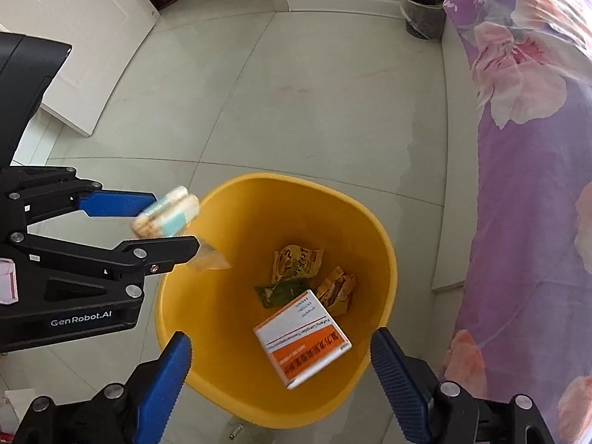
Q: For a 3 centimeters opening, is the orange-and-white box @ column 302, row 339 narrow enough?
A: No.
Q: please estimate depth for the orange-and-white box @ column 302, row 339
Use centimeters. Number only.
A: 18.5
